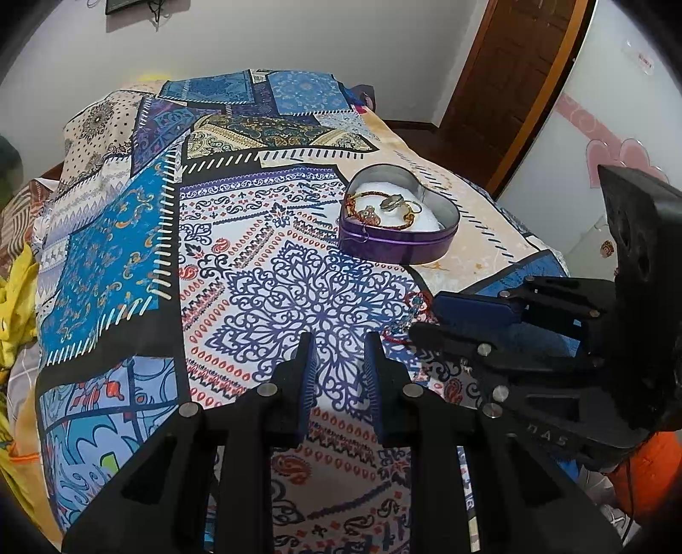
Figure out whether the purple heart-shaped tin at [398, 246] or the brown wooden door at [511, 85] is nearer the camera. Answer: the purple heart-shaped tin
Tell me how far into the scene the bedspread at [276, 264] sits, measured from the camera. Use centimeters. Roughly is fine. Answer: 19 centimeters
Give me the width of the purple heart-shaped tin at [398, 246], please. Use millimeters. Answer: 93 millimeters
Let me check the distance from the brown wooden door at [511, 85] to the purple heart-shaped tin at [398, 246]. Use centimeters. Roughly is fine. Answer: 191 centimeters
